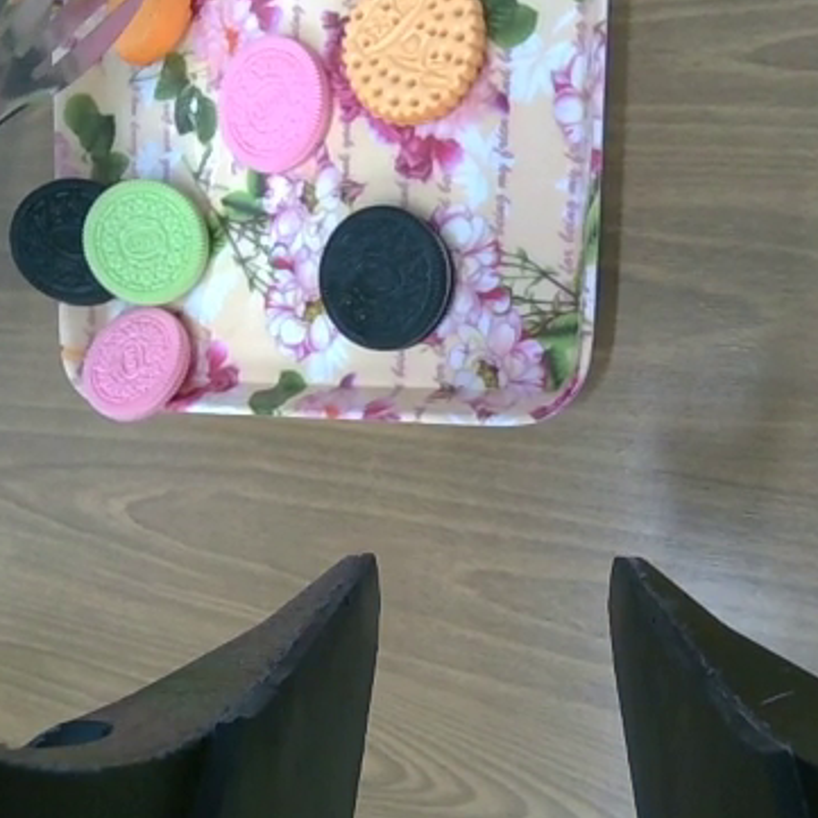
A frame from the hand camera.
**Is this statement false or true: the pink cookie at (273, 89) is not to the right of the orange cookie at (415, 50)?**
True.

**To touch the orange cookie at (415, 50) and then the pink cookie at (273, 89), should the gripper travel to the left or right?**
Left.

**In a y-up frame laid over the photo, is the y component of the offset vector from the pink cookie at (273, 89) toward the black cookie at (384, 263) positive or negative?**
Negative.

